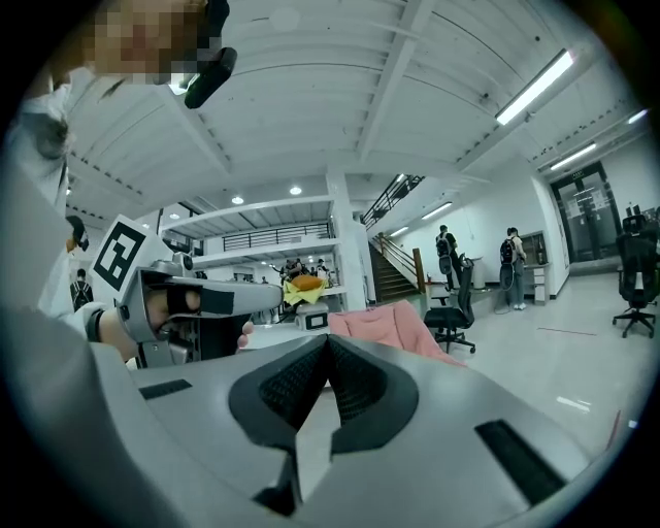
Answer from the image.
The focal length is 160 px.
[request] Tell me how far into the scene the spot at (240, 134) sits, measured from the camera.
[reply] In camera coordinates, the spot at (240, 134) has a depth of 1.41 m.
[request] is the spot at (390, 178) nearer to camera compared to the spot at (227, 155)
Yes or no?
[reply] No.
[request] is the spot at (299, 306) further away than 0.8 m from cam
Yes or no?
[reply] Yes.
[request] camera to the spot at (315, 141) distance pls
[reply] Measured from the camera, the spot at (315, 141) is 1.79 m away.
